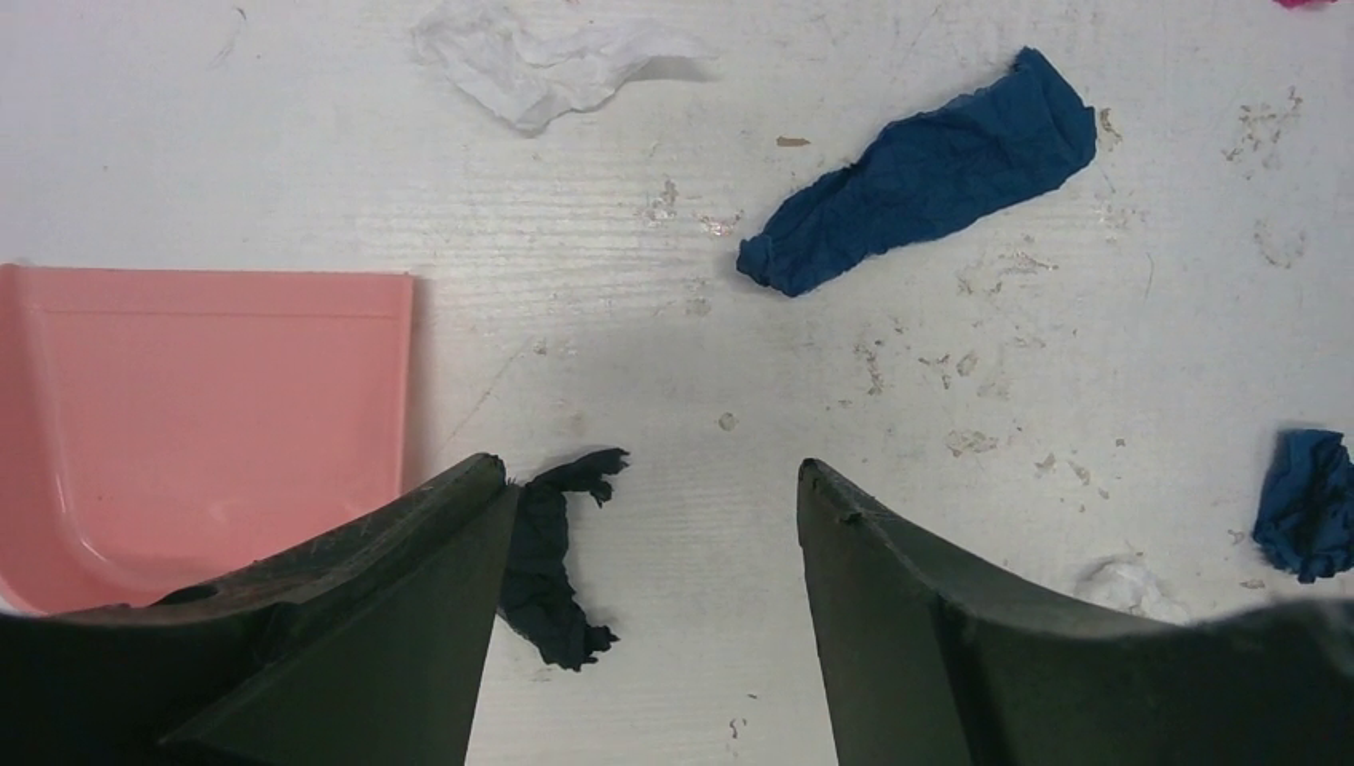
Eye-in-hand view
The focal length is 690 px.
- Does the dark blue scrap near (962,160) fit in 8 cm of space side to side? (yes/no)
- yes
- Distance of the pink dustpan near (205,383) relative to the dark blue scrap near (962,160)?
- ~29.5 cm
